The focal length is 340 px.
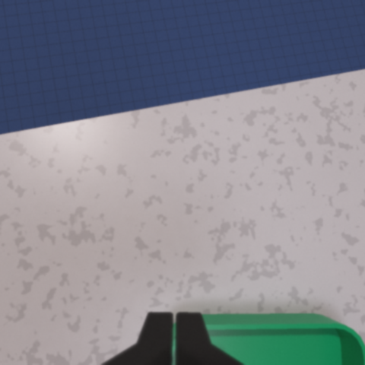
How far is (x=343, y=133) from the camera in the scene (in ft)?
0.79

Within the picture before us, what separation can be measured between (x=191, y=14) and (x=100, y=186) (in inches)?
5.56

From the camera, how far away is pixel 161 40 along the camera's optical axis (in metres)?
0.24

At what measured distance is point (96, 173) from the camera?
0.716ft

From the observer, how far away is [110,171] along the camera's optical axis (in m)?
0.22

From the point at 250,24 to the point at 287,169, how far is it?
11.1 centimetres

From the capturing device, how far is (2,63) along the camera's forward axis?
22.4cm

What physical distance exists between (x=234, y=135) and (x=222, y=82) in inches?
1.57

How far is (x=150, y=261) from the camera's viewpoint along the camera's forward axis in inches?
8.40

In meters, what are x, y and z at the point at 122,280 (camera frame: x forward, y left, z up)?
(0.210, 0.037, -0.061)

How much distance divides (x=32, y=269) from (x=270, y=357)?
15.6 cm

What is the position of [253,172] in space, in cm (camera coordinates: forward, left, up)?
(23.0, -4.9, 0.7)

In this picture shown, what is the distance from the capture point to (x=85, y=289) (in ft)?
0.68

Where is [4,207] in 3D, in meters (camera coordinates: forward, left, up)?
(0.209, 0.111, -0.015)

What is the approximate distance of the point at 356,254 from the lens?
0.751 feet

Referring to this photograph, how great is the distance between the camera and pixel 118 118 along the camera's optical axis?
22.6 cm

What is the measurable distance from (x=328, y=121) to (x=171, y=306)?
168mm
